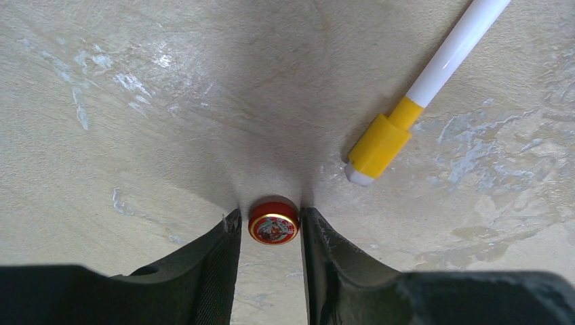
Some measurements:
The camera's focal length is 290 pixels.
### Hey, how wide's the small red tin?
Close to 1.0 inches.

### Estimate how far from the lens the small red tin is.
It's about 5.6 inches away.

